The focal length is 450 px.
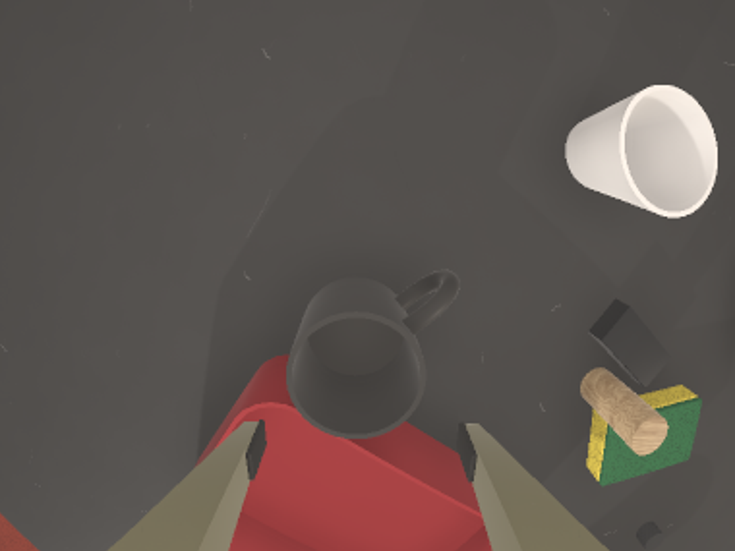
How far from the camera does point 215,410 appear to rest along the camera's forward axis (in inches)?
12.02

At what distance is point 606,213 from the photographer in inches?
11.14

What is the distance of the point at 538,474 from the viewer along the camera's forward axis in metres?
0.33

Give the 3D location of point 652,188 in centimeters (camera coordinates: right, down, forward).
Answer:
(17.5, -5.8, 23.7)

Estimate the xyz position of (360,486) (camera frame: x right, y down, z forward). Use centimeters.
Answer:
(-0.6, 16.1, 31.8)

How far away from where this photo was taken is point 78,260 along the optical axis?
0.916ft

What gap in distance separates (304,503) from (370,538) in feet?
0.22

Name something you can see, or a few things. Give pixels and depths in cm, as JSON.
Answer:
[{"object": "bin", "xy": [356, 521], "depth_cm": 32.6}, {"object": "cup", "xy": [652, 151], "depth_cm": 24.3}, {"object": "sponge", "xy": [623, 461], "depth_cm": 29.1}, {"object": "cylinder", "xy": [623, 410], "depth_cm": 25.1}]

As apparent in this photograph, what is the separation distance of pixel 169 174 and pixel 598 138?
26.0 cm

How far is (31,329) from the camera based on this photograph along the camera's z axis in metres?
0.29

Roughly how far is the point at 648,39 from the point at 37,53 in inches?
17.62

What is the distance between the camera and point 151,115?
26.2 cm

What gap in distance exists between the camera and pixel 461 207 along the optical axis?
281 mm

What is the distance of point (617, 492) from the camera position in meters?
0.34

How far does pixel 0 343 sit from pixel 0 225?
10.1 centimetres
